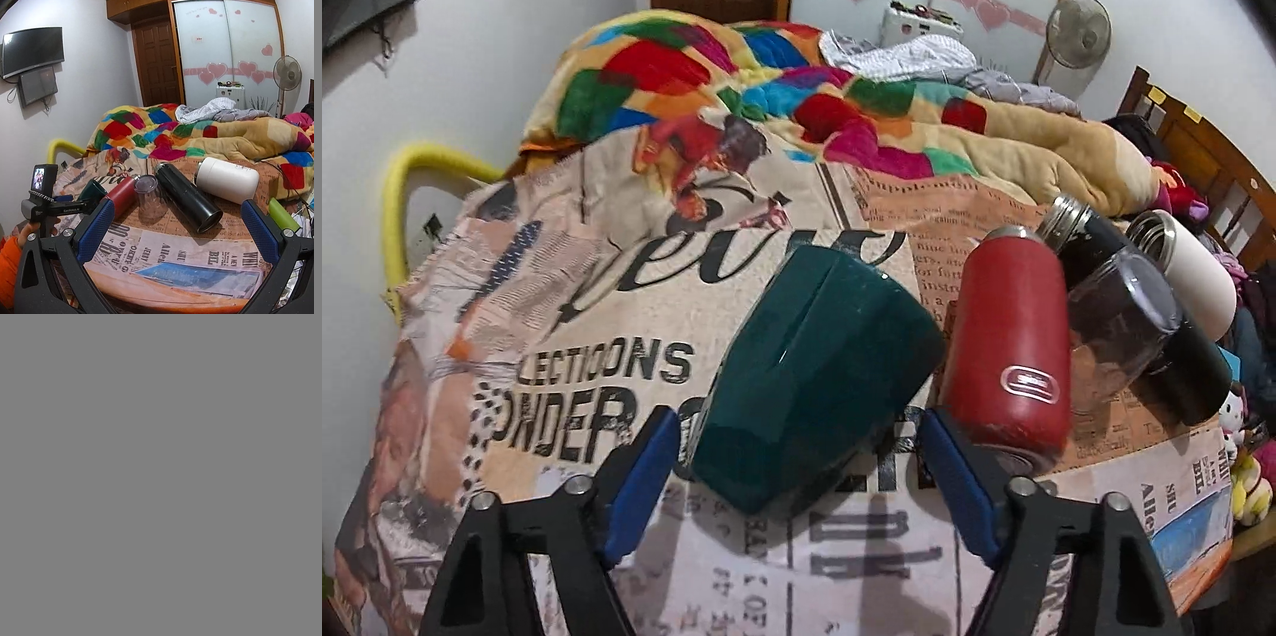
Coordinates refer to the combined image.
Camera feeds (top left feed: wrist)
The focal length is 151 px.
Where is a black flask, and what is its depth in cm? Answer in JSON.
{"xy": [188, 195], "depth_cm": 29.6}
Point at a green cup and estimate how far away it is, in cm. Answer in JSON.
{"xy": [93, 191], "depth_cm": 33.7}
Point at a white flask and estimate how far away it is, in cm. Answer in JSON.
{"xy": [227, 179], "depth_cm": 29.9}
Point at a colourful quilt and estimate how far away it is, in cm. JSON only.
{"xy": [181, 134], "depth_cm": 83.9}
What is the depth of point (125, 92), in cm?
237.5
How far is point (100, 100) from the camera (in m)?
1.771
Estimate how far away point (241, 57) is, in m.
1.559
